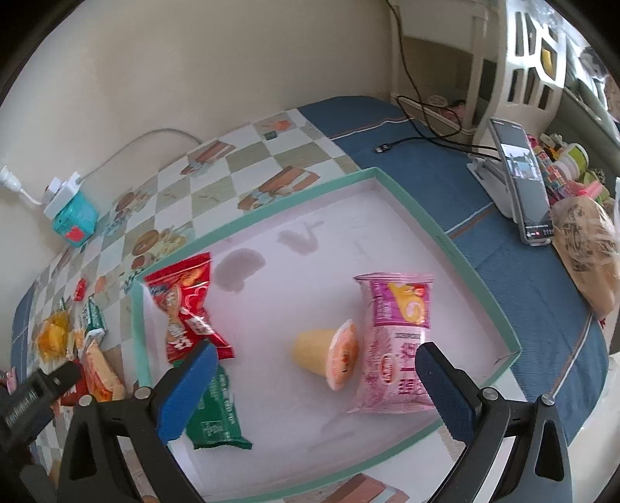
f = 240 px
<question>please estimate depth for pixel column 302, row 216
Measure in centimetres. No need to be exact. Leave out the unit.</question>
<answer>25</answer>
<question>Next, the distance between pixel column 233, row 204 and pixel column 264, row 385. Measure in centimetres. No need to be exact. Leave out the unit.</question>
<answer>21</answer>
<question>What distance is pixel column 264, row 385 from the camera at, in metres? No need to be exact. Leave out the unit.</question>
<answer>0.17</answer>
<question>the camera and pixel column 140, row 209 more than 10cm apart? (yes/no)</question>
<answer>yes</answer>
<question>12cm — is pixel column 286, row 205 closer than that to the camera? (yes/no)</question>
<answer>no</answer>
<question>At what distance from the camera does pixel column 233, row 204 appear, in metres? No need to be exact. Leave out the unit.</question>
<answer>0.28</answer>
